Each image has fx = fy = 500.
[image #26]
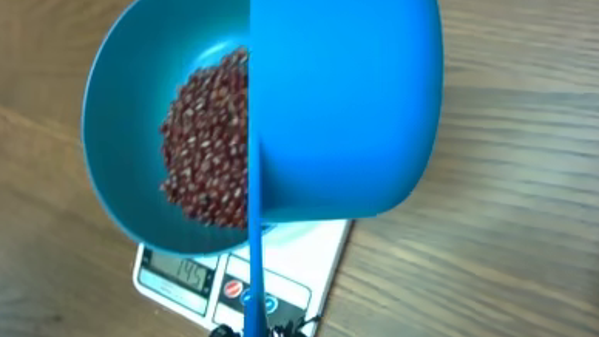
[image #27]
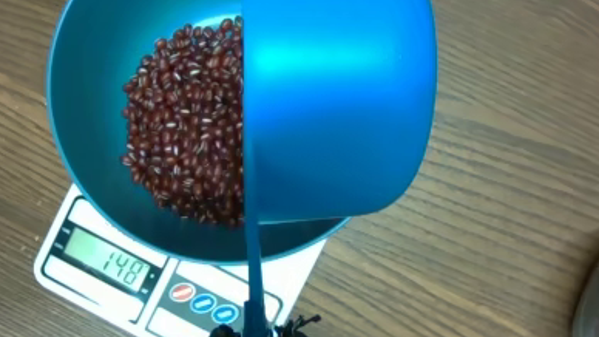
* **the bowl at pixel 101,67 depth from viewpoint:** 10 inches
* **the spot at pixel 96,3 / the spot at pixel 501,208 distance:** 11 inches
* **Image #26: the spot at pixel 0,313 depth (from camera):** 18 inches
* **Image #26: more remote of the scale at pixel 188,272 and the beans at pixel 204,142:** The scale
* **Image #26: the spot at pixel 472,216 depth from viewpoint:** 13 inches
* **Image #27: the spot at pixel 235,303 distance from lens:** 12 inches
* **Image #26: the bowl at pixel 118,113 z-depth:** 13 inches
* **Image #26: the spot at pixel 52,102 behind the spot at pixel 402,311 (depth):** 5 inches
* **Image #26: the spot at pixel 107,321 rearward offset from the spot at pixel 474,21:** 3 inches
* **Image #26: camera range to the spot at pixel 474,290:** 12 inches
